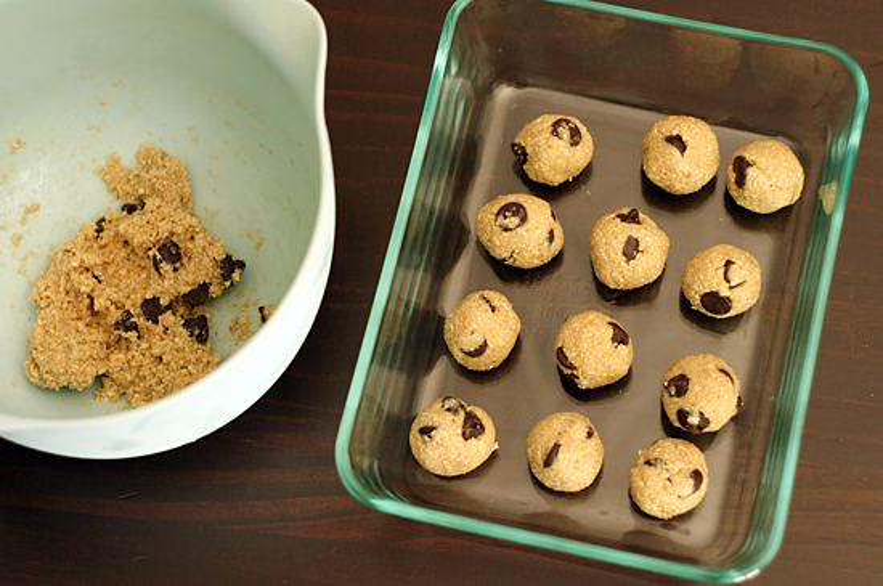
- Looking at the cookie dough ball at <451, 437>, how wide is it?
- about 3.6 centimetres
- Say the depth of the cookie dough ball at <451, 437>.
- about 49.2 centimetres
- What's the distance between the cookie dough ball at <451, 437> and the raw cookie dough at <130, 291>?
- about 15.5 centimetres
